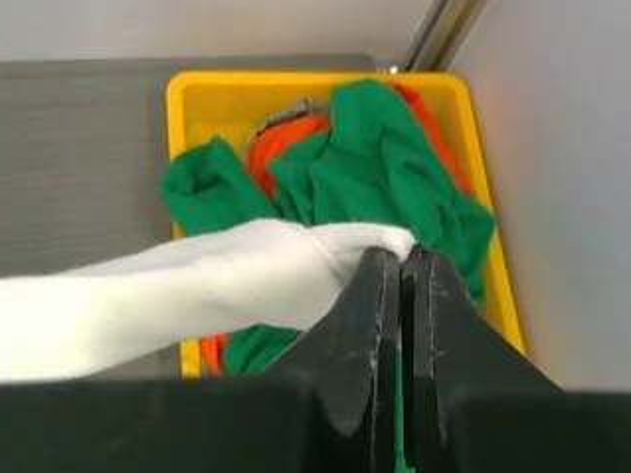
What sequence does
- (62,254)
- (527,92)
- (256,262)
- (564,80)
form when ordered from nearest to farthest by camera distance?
(256,262) → (564,80) → (527,92) → (62,254)

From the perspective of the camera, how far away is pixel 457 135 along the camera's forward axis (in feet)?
2.109

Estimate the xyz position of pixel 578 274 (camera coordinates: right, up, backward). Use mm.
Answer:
(181, -26, -518)

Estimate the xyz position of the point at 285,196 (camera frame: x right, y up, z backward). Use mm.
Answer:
(-19, 27, -532)

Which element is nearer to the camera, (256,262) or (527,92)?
(256,262)

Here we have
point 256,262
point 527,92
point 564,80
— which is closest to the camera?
point 256,262

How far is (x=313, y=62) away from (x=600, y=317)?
13.98 inches

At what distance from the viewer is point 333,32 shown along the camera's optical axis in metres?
0.679

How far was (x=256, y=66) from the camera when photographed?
2.278 feet

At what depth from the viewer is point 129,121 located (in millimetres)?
657

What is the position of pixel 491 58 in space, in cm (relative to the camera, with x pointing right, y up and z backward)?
(14.3, 14.5, -61.1)

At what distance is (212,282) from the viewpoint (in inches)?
7.02

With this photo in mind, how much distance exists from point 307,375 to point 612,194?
1.405 ft

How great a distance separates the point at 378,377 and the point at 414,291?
0.032 metres

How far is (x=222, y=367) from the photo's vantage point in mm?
541

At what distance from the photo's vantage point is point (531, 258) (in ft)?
1.909

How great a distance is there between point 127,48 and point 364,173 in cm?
24.3

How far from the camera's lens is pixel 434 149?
0.608 m

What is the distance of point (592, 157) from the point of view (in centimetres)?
48.7

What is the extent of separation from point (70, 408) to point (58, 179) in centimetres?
62.4

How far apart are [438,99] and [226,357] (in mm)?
281

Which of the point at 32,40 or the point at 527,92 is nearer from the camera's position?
the point at 527,92

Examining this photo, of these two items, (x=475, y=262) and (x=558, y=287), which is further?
(x=475, y=262)
